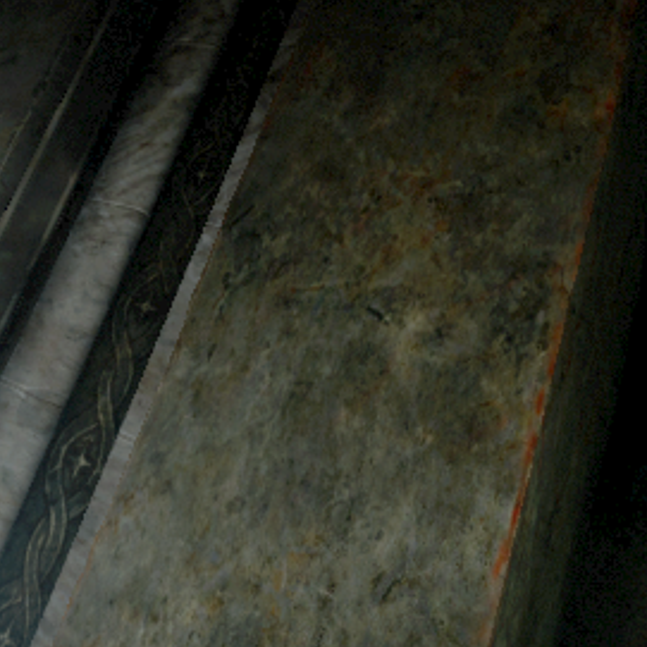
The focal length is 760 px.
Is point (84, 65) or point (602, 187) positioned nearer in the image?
point (602, 187)

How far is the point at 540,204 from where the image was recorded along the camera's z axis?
3.79ft

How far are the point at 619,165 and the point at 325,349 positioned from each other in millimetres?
573

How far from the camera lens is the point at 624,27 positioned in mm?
1189

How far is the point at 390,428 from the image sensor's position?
1.15m

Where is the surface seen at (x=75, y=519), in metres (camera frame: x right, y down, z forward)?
(-0.52, 0.39, 1.65)

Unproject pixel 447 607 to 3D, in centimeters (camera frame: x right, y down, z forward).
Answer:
(15, 34, 107)

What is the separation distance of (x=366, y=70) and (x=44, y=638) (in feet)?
4.00

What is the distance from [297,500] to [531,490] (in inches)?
12.6

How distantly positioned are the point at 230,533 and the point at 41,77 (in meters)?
1.33

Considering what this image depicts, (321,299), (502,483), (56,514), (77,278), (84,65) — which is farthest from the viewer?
(84,65)

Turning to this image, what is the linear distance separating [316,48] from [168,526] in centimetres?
88

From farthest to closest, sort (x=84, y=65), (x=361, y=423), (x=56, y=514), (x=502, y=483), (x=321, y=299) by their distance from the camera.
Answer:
(x=84, y=65)
(x=56, y=514)
(x=321, y=299)
(x=361, y=423)
(x=502, y=483)

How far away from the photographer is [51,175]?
195cm

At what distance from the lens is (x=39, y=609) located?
5.32 feet

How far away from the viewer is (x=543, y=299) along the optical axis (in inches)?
43.9

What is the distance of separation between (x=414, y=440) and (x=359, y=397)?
0.33ft

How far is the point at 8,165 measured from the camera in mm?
1880

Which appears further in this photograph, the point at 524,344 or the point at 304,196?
the point at 304,196

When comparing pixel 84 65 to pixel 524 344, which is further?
pixel 84 65

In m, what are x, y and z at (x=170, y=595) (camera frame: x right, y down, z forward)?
(-0.23, 0.39, 1.22)

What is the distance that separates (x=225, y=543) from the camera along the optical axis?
121cm

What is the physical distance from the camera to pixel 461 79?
127cm
